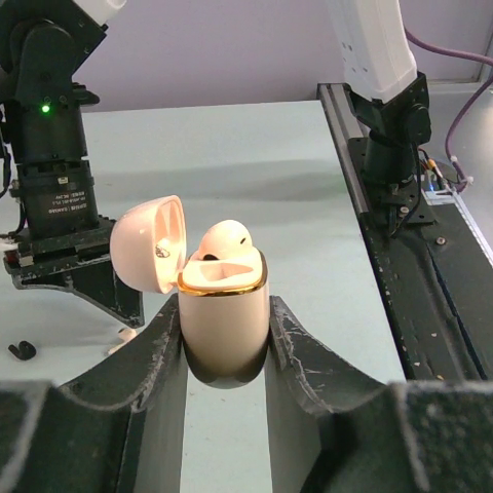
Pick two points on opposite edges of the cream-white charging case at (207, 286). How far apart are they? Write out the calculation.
True size ≈ 5.1 cm
Endpoints: (143, 203), (264, 359)
Size in the image = √((264 − 143)² + (359 − 203)²) = 197 px
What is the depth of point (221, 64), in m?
0.79
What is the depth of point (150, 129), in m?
0.74
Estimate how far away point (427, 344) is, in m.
0.40
